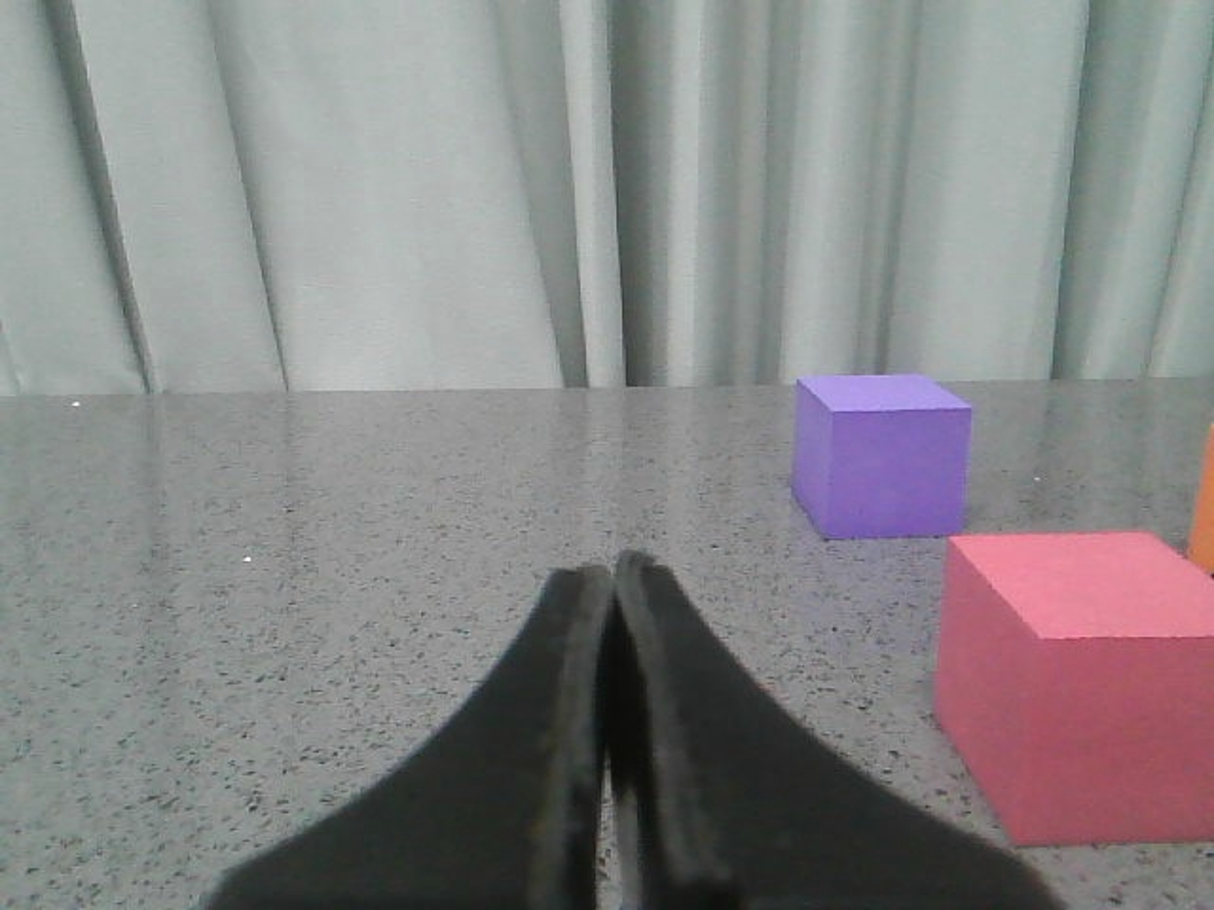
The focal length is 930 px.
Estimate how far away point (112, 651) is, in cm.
33.2
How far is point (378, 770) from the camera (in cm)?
26.4
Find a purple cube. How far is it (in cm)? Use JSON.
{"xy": [882, 440], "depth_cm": 40.0}
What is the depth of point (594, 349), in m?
0.669
